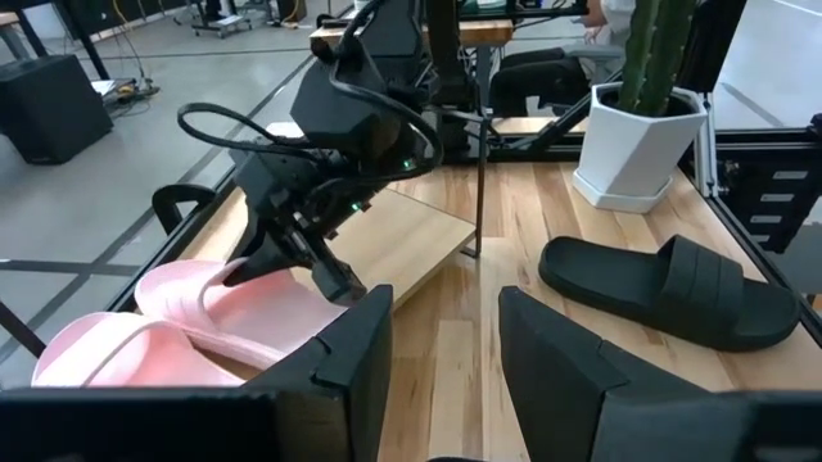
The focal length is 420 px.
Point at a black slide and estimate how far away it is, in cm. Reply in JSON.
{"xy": [681, 289], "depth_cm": 39.9}
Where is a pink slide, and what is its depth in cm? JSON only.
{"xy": [249, 321], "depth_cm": 41.3}
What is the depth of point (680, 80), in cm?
60.9
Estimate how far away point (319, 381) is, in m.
0.060
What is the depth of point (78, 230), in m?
2.281
